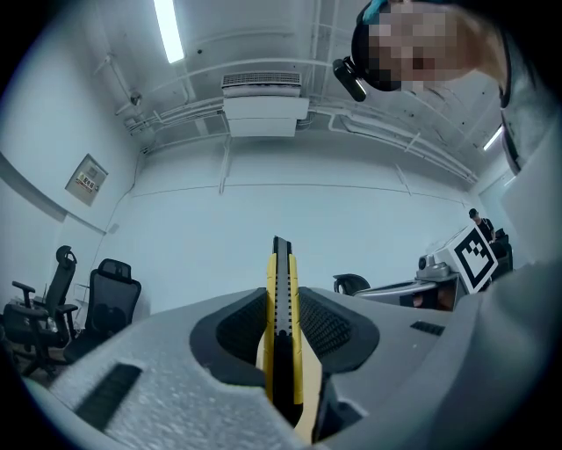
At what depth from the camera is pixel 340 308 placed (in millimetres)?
67

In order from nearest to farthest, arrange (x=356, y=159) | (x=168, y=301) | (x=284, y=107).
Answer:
(x=168, y=301), (x=284, y=107), (x=356, y=159)

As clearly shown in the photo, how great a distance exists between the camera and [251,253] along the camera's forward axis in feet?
3.78

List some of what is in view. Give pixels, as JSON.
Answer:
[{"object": "knife", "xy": [282, 325]}]

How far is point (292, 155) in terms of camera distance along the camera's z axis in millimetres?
1706

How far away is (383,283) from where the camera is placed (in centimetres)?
102.6

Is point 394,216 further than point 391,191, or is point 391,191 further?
point 391,191

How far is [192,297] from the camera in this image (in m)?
0.96

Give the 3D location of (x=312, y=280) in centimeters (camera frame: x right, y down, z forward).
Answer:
(27.3, 49.9, 105.9)

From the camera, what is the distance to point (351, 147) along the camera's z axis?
1.86 meters

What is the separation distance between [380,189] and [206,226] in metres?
2.17

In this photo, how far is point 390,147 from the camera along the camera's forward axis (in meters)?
2.01

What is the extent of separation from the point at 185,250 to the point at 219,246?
37.5 cm

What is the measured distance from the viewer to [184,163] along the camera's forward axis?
1647 mm

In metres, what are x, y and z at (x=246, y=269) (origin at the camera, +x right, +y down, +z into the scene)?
(-0.292, 0.409, 1.094)

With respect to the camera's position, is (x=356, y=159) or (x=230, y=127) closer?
(x=230, y=127)

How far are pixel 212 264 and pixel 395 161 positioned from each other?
10.372ft

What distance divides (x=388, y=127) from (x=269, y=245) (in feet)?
6.98
